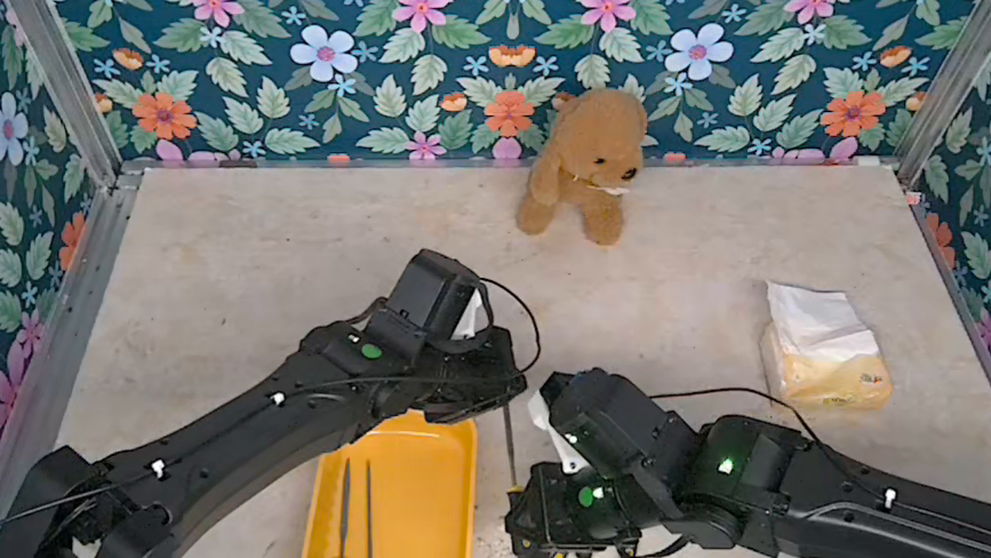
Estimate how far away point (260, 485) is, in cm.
54.4
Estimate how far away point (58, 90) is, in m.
1.14
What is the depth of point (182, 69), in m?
1.14
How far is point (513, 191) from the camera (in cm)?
120.2
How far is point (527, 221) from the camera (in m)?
1.14
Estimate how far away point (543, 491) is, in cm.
67.1
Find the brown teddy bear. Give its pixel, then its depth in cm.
(590, 159), 101.8 cm
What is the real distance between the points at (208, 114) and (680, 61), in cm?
66.6
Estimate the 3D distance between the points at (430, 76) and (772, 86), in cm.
47.7
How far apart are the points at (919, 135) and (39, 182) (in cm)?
121.7
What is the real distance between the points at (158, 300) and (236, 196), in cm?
19.3
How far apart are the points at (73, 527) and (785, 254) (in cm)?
94.2
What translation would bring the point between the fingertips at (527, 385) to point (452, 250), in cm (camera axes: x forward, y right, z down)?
29.8, -8.0, -13.2
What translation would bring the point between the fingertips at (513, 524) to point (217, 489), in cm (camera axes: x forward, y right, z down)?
-26.2, -19.2, -10.9
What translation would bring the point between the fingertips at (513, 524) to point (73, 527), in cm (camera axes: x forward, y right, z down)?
-28.3, -26.8, -9.4
